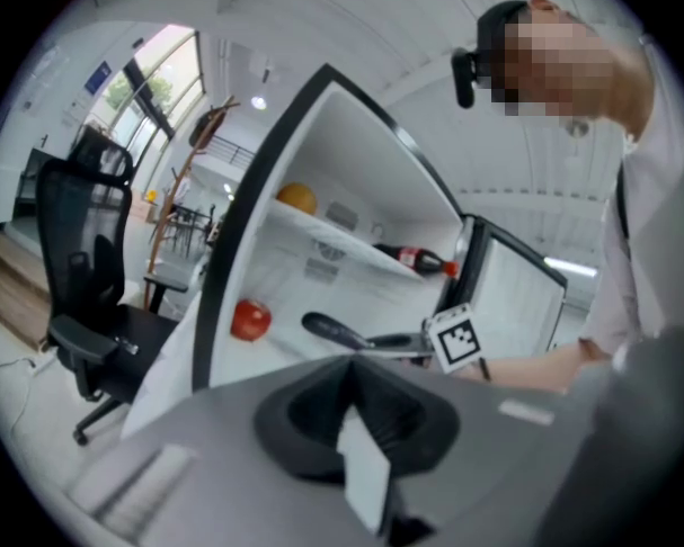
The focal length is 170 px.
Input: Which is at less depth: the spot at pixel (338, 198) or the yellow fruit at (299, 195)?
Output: yellow fruit at (299, 195)
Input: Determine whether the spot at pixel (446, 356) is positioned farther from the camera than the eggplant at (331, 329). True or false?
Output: false
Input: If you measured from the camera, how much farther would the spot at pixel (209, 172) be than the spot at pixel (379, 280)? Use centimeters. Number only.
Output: 219.8
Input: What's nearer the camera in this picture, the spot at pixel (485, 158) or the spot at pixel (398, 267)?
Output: spot at pixel (398, 267)
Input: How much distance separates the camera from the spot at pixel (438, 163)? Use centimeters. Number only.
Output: 194.0
